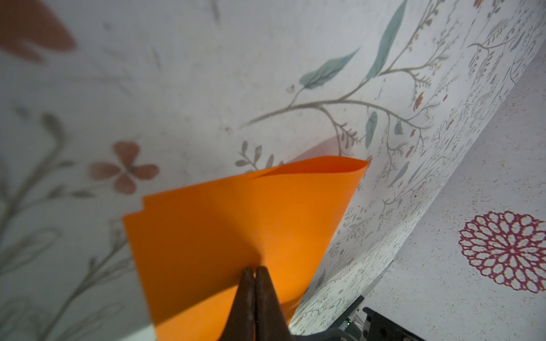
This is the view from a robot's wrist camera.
> Quick one: lateral offset from the jaws to the orange paper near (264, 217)? Give it in cm.
The left-right offset of the orange paper with respect to the end effector is 0.4 centimeters right.
